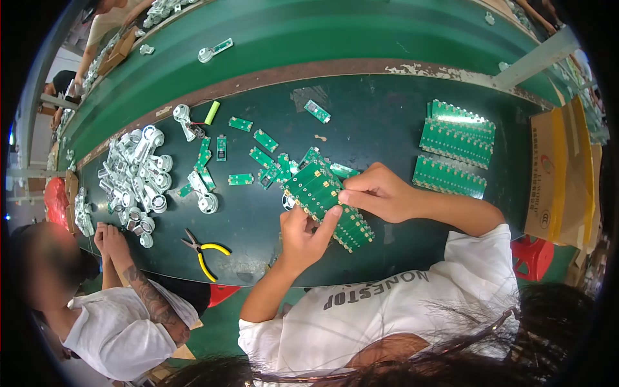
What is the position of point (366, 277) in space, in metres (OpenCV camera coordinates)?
(0.105, 0.168, 0.346)

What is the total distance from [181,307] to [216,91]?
66.4 centimetres

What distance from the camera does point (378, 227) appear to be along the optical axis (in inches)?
13.24

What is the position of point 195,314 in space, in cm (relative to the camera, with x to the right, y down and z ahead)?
(-41.4, 44.4, 51.6)

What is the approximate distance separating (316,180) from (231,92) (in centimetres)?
29.1

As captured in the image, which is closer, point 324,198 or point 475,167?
point 324,198

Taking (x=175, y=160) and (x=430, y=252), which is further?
(x=175, y=160)

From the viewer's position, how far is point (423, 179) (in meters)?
0.32

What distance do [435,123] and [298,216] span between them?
28.6 centimetres

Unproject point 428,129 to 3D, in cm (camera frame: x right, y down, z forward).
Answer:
(20.5, -10.6, 29.4)

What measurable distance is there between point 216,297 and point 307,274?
0.61 m

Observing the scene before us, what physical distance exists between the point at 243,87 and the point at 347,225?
0.33 m

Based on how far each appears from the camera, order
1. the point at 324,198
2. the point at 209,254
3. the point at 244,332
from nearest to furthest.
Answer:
the point at 324,198 < the point at 244,332 < the point at 209,254

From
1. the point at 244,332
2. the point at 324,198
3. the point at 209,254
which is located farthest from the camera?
the point at 209,254

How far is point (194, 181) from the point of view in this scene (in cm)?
35.8

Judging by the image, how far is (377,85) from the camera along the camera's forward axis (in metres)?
0.32

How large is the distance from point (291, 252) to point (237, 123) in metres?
0.26

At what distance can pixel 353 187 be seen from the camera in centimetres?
23.0

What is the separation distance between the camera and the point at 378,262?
1.117 ft

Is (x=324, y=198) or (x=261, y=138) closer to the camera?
(x=324, y=198)

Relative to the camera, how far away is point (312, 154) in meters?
0.34

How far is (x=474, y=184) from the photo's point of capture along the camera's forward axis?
300 mm

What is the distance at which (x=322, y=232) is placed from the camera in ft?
0.79
